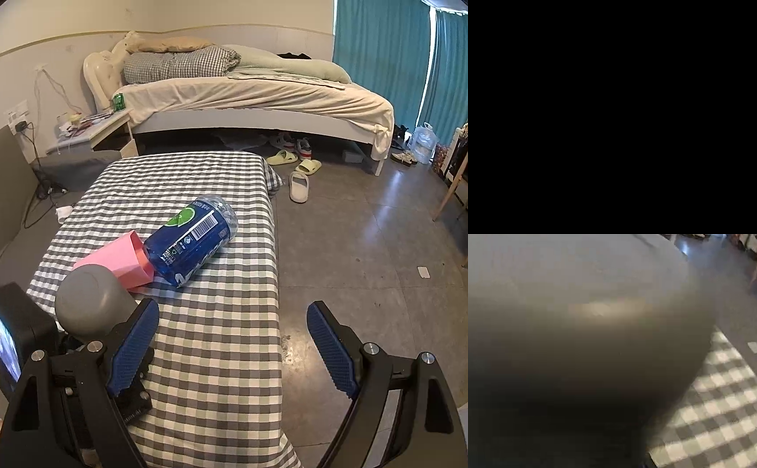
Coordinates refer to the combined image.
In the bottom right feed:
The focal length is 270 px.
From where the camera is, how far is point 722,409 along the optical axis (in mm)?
162

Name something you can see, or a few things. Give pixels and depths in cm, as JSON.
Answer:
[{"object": "grey cup", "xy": [556, 357], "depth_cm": 3.2}]

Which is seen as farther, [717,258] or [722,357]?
[717,258]

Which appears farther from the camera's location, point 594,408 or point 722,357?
point 722,357

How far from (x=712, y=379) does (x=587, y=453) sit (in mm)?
157

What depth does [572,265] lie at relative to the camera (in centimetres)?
4.2

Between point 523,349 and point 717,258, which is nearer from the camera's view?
point 523,349

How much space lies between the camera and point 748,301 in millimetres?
1510

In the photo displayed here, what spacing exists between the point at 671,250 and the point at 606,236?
15 millimetres

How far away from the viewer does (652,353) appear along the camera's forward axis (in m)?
0.038

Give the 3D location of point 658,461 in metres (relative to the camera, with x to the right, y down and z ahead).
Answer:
(0.025, 0.055, 0.127)

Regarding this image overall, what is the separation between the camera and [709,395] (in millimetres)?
168

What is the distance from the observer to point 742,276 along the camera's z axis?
5.969ft

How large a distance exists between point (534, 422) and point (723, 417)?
15.2 centimetres

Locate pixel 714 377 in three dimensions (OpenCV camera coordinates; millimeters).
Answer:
(73, 17, 182)

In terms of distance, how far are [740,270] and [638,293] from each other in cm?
222.5

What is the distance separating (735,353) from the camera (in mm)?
208

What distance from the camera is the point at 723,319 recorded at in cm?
126.1
